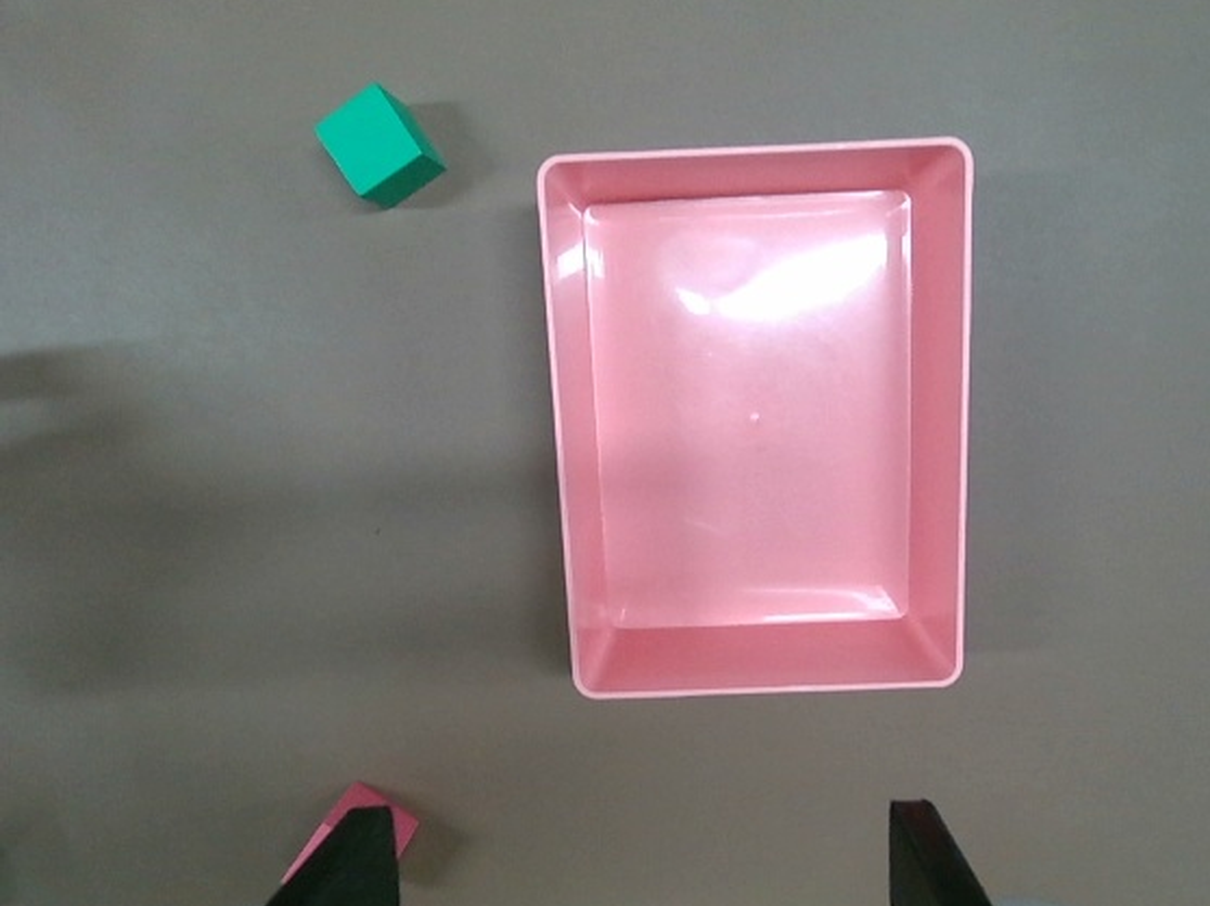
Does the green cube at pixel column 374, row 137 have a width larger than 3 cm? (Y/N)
Y
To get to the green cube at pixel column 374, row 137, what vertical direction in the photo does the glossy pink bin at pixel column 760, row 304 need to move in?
up
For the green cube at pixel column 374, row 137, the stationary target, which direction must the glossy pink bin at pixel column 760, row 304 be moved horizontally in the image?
left
